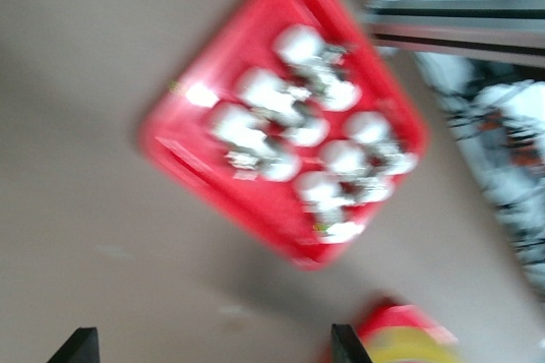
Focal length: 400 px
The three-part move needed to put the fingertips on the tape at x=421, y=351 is 8.6 inches right, 6.1 inches down and 10.9 inches forward.
